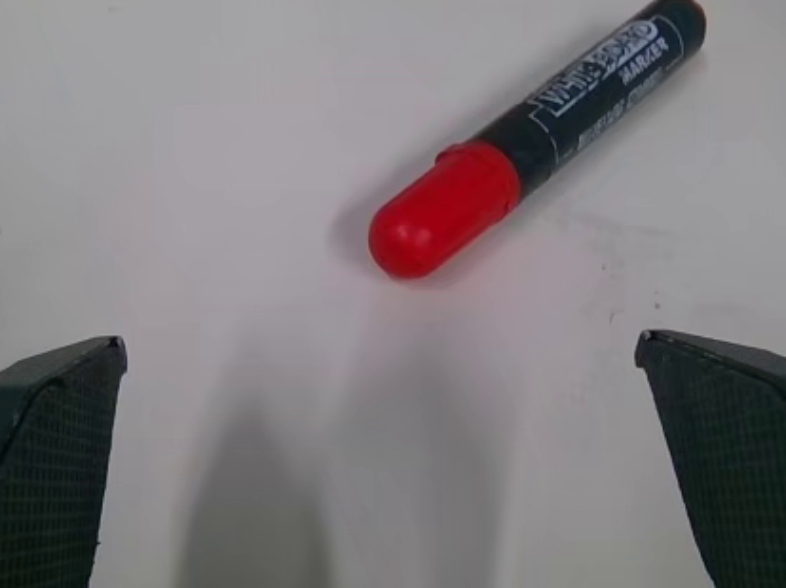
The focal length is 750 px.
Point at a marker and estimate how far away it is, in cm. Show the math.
Pixel: (479, 179)
Edges: (515, 106), (562, 164)
Size in pixels = sqrt((562 - 515)^2 + (164 - 106)^2) = 75 px
Physical size: about 1.7 cm
Depth = focal length * physical size / size in pixels = 750 * 1.7 / 75 = 17.0 cm
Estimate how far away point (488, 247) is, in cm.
16.8
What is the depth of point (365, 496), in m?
0.132
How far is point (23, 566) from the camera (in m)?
0.068
